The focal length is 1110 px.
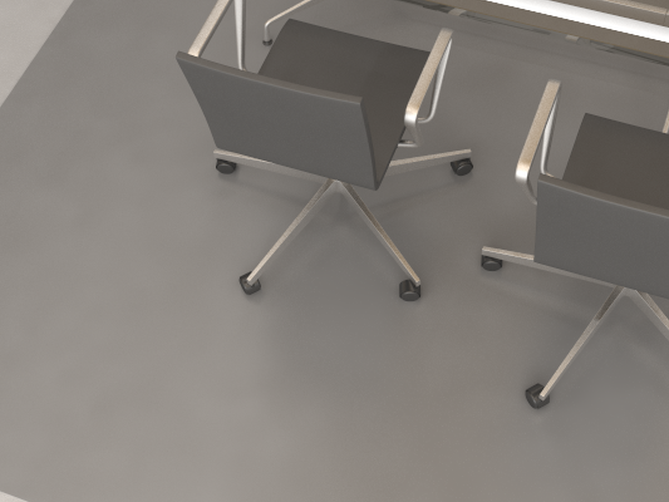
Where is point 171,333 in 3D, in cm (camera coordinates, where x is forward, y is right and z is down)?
(294, -43, 22)

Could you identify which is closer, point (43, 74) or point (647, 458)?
point (647, 458)

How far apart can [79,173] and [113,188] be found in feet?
0.40

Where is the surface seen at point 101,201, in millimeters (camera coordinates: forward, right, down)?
(3189, -662, -140)

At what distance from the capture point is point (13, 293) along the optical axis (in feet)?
10.00

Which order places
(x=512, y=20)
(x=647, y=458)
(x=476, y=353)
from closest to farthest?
(x=512, y=20) < (x=647, y=458) < (x=476, y=353)

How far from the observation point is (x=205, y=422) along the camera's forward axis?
9.17 ft

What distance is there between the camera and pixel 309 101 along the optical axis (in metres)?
2.33

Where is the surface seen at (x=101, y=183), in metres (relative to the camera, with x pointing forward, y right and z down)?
(3.22, -0.67, -0.19)

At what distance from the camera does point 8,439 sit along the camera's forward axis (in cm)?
281

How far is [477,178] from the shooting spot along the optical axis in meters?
3.13

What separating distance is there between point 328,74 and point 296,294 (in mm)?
587

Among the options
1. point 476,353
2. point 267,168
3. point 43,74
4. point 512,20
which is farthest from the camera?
point 43,74

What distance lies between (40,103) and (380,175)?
1287mm

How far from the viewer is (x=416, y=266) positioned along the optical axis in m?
2.99

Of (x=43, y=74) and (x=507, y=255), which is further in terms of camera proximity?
(x=43, y=74)

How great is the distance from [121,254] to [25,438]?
1.87 feet

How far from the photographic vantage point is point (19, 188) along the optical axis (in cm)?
324

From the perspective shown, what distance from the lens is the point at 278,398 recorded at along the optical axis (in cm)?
281

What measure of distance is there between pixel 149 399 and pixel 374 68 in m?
1.01

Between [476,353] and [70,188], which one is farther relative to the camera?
[70,188]

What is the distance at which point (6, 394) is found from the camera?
288 cm

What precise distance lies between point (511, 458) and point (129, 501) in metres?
0.93
